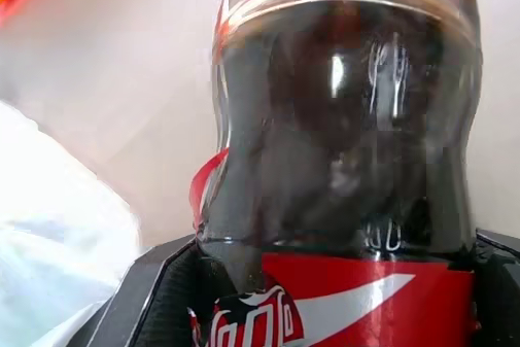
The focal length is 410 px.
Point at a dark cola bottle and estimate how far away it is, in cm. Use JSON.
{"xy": [337, 233], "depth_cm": 7.0}
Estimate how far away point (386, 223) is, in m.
0.070
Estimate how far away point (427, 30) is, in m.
0.074
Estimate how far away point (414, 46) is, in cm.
7.4
